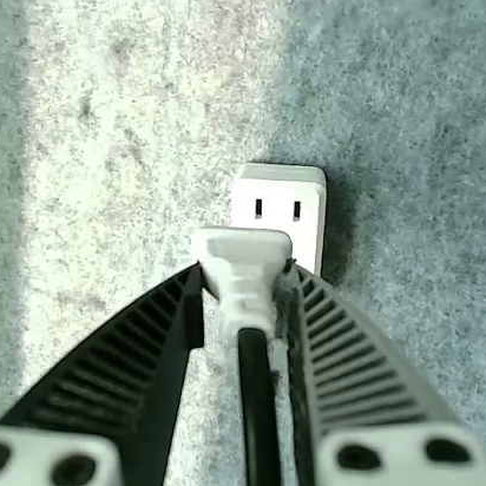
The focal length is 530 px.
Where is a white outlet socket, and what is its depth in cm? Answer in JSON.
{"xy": [278, 203], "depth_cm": 16.7}
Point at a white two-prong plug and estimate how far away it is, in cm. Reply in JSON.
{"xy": [242, 260], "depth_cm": 13.0}
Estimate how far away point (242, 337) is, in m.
0.114
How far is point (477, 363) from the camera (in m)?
0.192
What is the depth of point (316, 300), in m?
0.115
